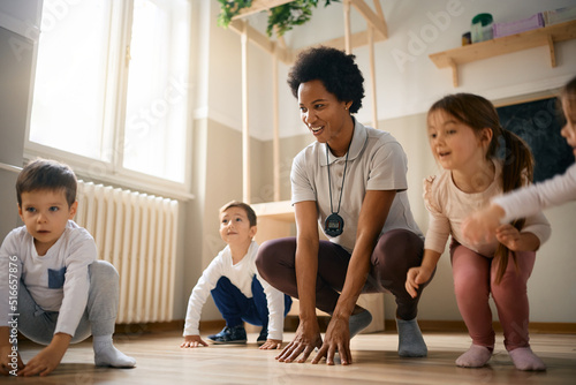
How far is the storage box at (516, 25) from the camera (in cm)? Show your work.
Opposite edges: (492, 32), (543, 19)
Actual size ≈ 28.8 cm
Size in pixels = √((543 - 492)² + (32 - 19)²) = 53 px
Focal length ≈ 470 px
Depth = focal length · actual size / size in pixels = 470 · 28.8 / 53 = 255.4 cm
